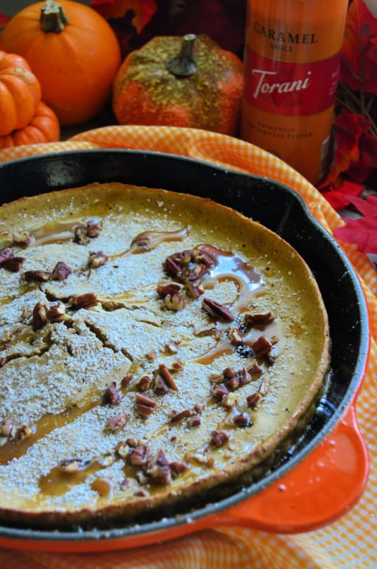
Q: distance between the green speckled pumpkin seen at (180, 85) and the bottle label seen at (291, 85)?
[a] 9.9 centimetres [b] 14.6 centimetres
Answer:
a
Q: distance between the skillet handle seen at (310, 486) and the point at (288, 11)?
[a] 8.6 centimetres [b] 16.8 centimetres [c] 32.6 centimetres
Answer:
c
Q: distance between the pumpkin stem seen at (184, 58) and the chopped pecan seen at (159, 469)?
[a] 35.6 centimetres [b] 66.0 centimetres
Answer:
a
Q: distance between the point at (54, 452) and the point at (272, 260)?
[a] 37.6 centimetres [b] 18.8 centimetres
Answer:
b
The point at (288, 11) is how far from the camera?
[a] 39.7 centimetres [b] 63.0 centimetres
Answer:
b
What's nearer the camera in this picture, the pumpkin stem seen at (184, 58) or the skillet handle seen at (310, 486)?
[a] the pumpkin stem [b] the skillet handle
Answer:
b
